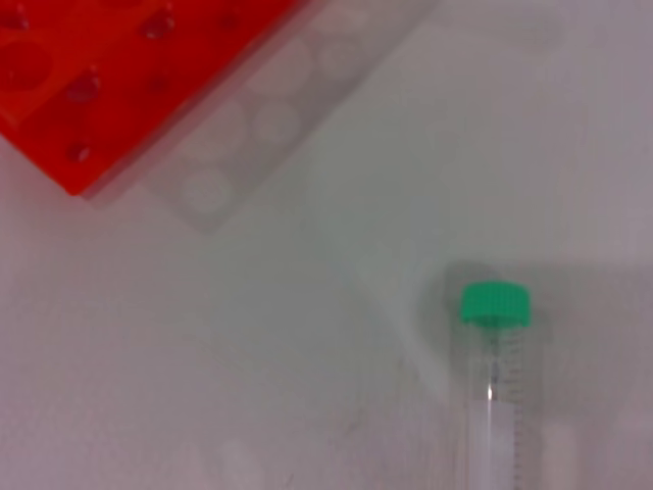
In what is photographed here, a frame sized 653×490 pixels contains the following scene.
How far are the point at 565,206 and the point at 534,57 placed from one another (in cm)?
7.0

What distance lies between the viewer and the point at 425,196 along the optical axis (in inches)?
9.48

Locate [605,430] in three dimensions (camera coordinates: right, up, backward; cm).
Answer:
(9.4, -6.3, -21.4)

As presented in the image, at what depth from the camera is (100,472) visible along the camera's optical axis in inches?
7.78

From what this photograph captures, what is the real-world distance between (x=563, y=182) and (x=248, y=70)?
13.5 centimetres

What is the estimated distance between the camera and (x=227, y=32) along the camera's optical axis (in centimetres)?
24.1

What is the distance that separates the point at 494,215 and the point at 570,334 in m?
0.052

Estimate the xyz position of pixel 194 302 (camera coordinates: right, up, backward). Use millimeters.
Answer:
(-49, -20, -219)

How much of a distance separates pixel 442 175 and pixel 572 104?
2.64 inches

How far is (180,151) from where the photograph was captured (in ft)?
0.784

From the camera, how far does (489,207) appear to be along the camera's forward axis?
0.791 feet

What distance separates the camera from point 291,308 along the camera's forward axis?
22.1 cm

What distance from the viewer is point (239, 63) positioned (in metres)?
0.253

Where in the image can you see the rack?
(113, 71)

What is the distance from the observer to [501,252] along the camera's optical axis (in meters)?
0.235
